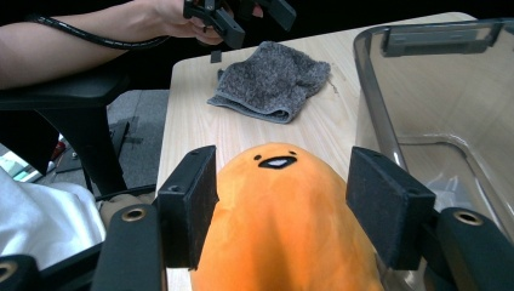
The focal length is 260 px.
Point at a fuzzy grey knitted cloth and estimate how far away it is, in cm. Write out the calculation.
Position in the image: (267, 85)
Edges: (227, 68), (309, 95)
Span in pixels = √((309 − 227)² + (95 − 68)²) = 86 px
Physical span ≈ 12.4 cm
Distance = focal length × physical span / span in pixels = 260 × 12.4 / 86 = 37.5 cm
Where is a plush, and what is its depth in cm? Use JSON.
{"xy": [287, 243], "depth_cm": 14.4}
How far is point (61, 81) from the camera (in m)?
0.397
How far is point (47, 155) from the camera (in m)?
1.172
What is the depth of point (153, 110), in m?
1.555
